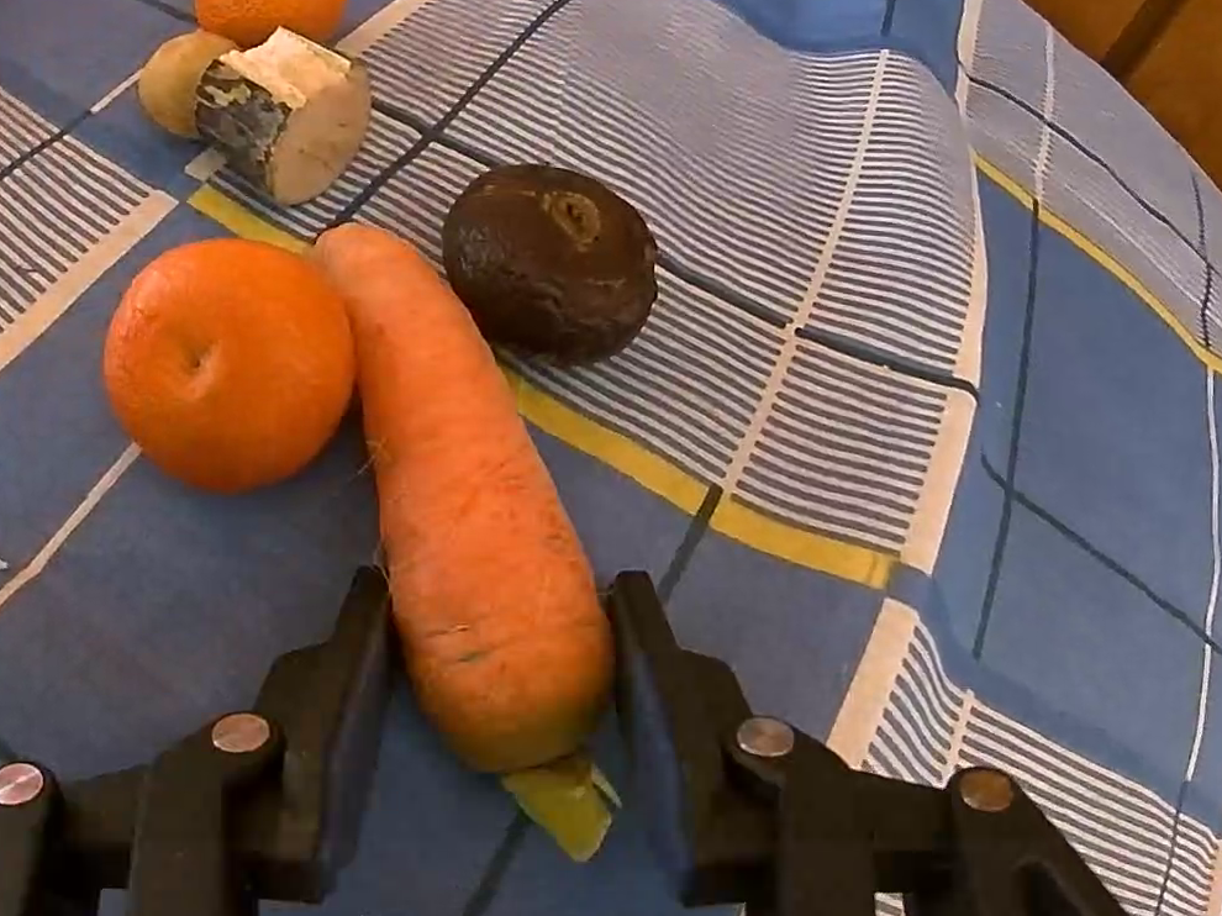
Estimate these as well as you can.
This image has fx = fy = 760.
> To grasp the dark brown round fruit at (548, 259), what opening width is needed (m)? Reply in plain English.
Just about 0.04 m.
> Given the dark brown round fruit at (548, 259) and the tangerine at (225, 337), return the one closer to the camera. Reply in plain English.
The tangerine is closer to the camera.
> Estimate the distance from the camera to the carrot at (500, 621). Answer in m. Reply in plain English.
Somewhere near 0.10 m.
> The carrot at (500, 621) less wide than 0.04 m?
yes
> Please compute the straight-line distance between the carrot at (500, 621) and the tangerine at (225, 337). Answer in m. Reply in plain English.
They're about 0.06 m apart.
